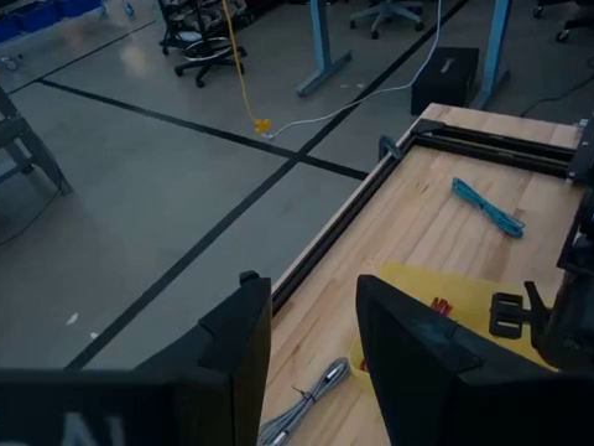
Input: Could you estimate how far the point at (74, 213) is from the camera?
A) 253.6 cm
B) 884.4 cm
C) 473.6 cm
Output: A
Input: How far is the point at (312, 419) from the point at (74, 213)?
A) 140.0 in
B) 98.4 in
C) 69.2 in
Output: B
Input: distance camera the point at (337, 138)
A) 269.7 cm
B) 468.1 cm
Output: A
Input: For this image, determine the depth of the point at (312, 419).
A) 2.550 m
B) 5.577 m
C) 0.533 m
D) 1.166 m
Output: C
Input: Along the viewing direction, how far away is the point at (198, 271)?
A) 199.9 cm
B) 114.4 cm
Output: A
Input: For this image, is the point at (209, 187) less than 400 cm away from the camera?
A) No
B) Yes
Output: B
